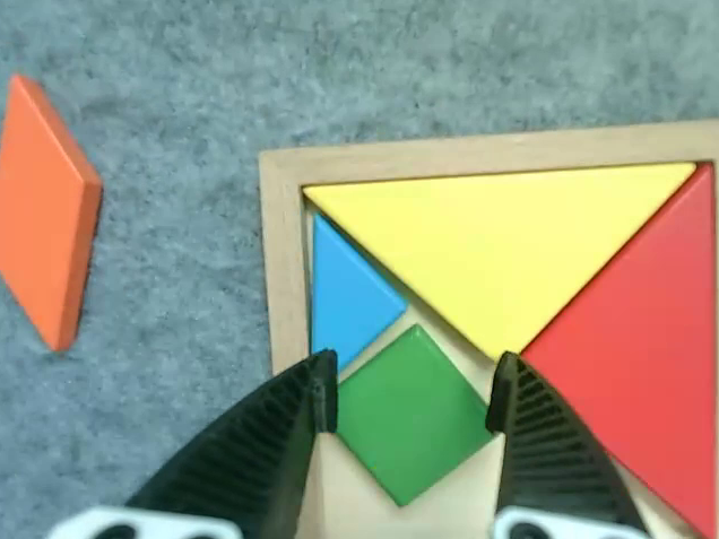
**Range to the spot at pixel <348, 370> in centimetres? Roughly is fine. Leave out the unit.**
14

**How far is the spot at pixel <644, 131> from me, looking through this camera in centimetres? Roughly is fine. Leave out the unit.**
12

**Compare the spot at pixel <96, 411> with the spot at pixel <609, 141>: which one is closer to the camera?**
spot at pixel <609, 141>

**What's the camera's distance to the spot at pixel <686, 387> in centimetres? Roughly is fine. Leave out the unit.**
12

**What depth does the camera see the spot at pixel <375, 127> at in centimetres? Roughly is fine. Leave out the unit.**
14

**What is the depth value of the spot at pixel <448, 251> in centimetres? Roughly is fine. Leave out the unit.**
13

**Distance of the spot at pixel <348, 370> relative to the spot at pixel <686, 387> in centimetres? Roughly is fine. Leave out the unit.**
8

